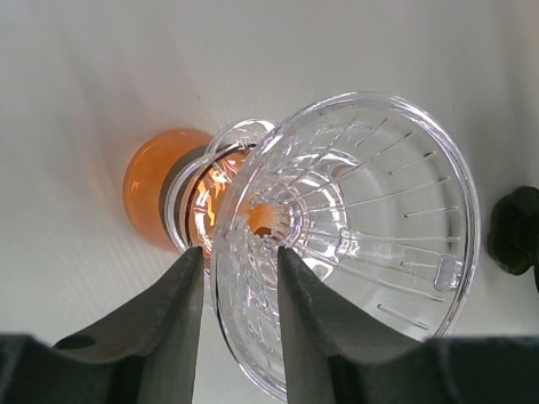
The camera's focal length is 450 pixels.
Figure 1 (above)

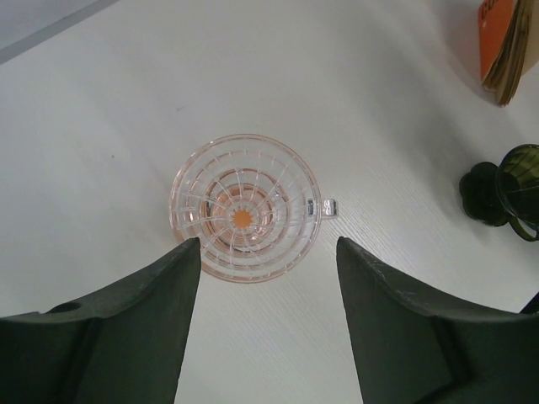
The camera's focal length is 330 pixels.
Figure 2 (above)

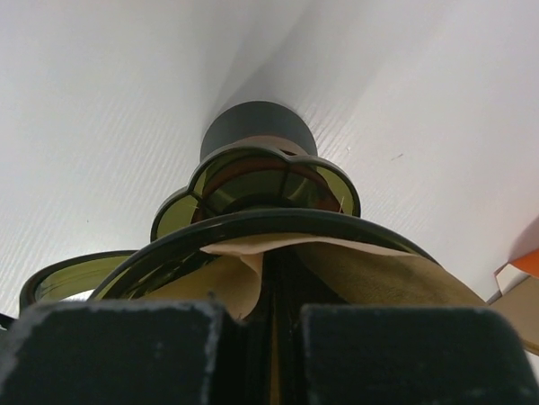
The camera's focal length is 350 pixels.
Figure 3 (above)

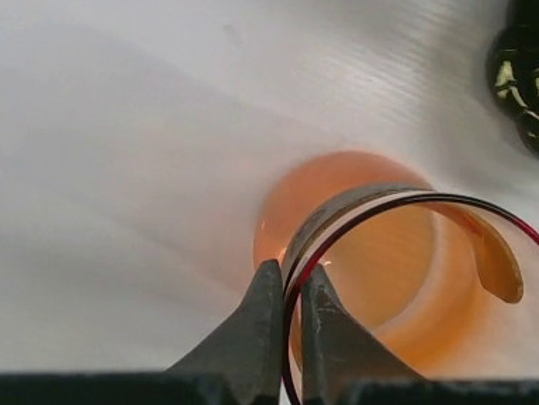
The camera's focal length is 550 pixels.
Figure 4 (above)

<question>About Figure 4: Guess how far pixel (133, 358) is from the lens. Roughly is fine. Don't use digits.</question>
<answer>twenty-five centimetres</answer>
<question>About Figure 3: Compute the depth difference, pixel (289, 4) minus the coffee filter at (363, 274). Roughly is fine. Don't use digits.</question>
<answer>fifteen centimetres</answer>
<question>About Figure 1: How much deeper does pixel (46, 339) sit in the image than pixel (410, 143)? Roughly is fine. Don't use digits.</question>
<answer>fourteen centimetres</answer>
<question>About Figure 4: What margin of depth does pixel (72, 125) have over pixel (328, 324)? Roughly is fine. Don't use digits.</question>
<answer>fifteen centimetres</answer>
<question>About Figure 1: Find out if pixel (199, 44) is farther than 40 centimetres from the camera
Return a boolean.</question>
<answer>false</answer>
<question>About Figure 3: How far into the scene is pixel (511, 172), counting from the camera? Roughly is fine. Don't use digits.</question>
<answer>thirty centimetres</answer>
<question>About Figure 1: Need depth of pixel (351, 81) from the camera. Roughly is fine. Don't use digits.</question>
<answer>thirty-eight centimetres</answer>
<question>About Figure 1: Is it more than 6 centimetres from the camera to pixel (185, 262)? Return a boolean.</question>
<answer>true</answer>
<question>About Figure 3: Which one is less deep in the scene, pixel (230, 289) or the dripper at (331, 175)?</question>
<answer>pixel (230, 289)</answer>
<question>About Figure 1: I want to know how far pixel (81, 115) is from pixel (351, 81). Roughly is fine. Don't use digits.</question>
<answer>twenty-two centimetres</answer>
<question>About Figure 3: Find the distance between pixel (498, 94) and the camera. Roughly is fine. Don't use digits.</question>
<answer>twenty-seven centimetres</answer>
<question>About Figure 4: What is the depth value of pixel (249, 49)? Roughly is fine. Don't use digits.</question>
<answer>twenty-four centimetres</answer>
